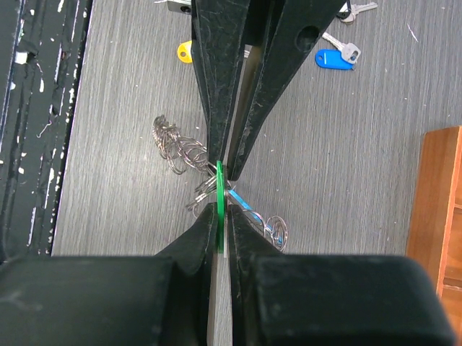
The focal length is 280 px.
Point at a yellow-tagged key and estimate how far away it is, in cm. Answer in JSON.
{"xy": [183, 50], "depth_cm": 30.6}
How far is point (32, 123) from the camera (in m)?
0.284
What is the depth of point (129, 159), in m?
0.298
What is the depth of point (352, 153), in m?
0.333
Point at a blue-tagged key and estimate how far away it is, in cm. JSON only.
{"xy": [328, 58], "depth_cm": 32.8}
